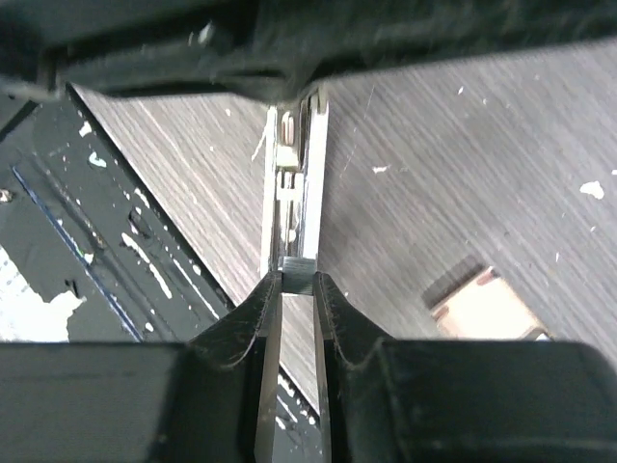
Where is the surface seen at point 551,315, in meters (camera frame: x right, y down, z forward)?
(0.130, 0.042, 0.197)

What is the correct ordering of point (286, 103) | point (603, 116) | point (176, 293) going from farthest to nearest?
1. point (176, 293)
2. point (603, 116)
3. point (286, 103)

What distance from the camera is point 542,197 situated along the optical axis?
0.193 meters

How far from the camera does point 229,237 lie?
0.737ft

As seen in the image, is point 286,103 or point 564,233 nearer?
point 286,103

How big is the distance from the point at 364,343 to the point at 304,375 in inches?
6.16

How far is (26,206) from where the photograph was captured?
0.802ft

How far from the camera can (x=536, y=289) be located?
0.646 ft

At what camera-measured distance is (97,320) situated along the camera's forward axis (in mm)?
241

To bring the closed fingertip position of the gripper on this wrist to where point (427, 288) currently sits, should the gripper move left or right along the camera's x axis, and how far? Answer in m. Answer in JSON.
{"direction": "right", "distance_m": 0.070}

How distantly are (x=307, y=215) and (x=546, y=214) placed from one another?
12.4 centimetres

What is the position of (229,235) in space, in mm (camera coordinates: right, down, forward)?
(-43, 0, 225)

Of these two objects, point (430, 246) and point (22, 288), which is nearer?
point (430, 246)

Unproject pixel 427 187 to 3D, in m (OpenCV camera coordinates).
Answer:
(0.067, -0.026, 0.203)

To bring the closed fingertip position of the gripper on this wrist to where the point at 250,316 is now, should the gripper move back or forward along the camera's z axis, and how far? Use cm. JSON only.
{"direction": "back", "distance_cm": 5.2}

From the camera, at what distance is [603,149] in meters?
0.187

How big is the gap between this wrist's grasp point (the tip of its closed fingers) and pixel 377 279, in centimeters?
7.6

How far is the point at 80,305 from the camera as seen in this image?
242 mm

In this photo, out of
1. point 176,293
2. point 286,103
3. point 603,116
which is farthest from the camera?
point 176,293

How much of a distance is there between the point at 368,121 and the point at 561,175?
0.102m

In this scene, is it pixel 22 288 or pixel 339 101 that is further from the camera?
pixel 22 288

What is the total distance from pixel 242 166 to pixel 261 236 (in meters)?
0.042

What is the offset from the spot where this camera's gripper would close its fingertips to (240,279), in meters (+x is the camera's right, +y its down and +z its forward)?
(-0.035, 0.008, 0.076)

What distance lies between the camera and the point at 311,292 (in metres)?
0.143

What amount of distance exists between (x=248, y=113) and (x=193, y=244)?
84 millimetres

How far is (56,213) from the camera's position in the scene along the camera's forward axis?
0.795 feet

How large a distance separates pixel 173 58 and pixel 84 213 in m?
0.217
